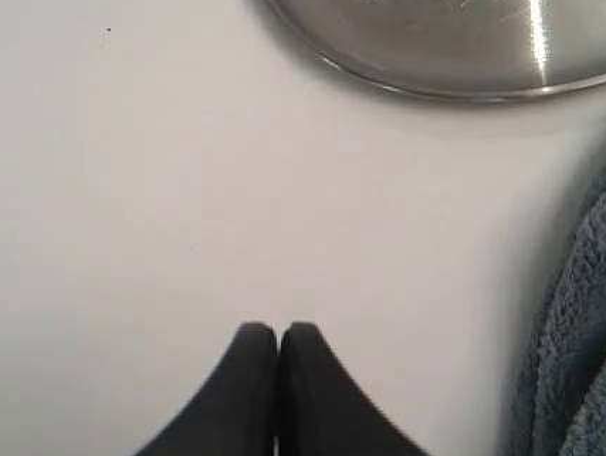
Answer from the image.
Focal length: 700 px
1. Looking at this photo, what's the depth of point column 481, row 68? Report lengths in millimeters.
The camera is 302 mm from point column 481, row 68.
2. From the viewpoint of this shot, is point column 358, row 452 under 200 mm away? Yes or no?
Yes.
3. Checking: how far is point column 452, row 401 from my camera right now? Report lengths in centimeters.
Roughly 26 cm from the viewpoint.
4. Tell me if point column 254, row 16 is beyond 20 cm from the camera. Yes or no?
Yes.
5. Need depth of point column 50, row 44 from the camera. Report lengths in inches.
Maybe 15 in.
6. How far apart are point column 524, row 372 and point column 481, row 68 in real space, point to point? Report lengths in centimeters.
Estimated: 13 cm.
